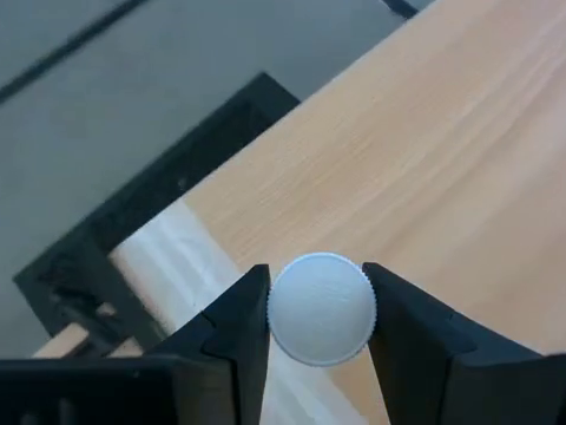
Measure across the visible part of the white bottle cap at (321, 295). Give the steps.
Actual size: about 2.6 cm
Opposite edges: (321, 253), (321, 365)
Size in the image = 365 - 253 = 112 px
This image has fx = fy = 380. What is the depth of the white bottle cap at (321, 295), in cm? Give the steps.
Distance = focal length * actual size / size in the image = 380 * 2.6 / 112 = 8.8 cm
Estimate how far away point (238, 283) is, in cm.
9.1
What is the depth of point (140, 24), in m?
1.538
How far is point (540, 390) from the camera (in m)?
0.041
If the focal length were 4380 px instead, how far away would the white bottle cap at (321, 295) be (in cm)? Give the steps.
Distance = focal length * actual size / size in the image = 4380 * 2.6 / 112 = 101.7 cm
